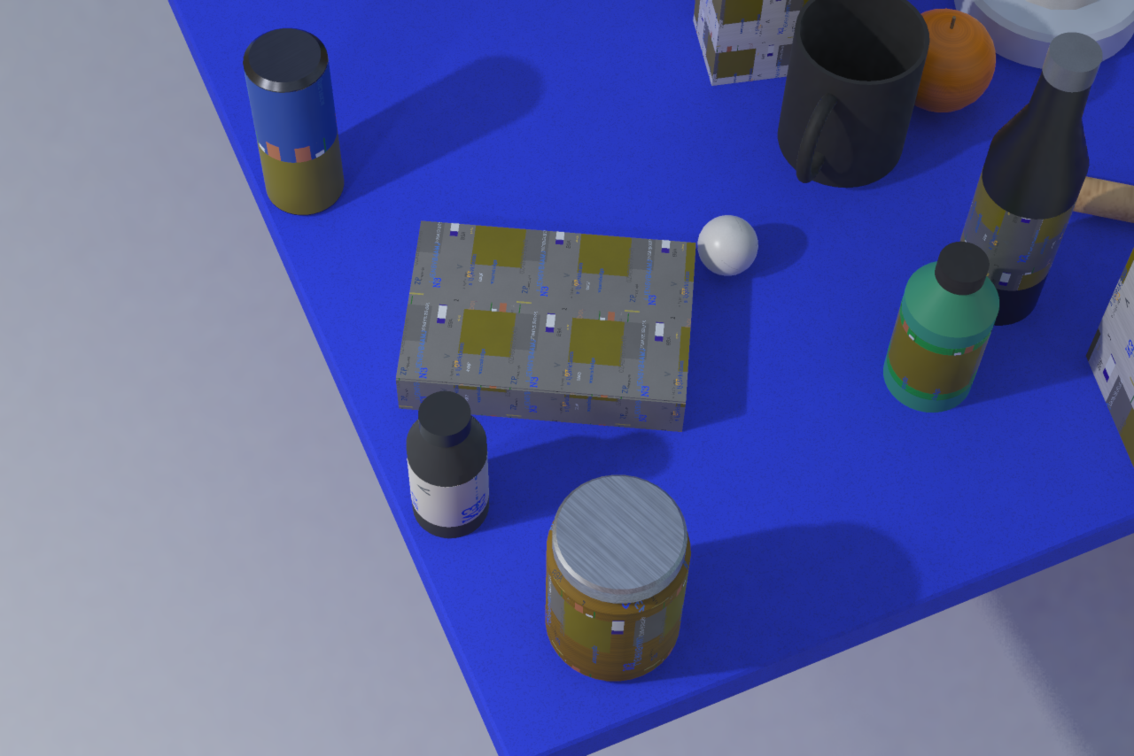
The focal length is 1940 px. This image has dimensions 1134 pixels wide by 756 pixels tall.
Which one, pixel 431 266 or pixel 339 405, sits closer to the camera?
pixel 431 266

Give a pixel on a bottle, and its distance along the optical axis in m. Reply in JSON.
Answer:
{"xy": [447, 466], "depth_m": 1.112}

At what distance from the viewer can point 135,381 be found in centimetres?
199.6

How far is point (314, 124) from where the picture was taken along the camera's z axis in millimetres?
1232

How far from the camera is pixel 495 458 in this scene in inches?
47.64

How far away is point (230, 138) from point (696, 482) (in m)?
0.42

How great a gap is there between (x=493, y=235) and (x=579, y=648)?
11.78 inches

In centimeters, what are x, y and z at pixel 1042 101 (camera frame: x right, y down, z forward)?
(27.3, -15.9, 111.5)

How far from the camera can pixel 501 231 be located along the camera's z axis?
4.139 ft

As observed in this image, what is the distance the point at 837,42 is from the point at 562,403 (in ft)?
1.09

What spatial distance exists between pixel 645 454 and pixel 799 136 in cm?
25.6

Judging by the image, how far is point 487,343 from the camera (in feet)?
3.98

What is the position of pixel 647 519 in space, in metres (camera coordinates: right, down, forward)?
(0.044, 0.077, 1.058)

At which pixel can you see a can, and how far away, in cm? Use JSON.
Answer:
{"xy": [294, 119], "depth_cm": 122.1}

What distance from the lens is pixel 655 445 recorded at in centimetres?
121.7

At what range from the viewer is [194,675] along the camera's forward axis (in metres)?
1.82

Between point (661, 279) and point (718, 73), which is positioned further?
point (718, 73)

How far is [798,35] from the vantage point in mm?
1261

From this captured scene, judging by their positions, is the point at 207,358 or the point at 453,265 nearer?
the point at 453,265
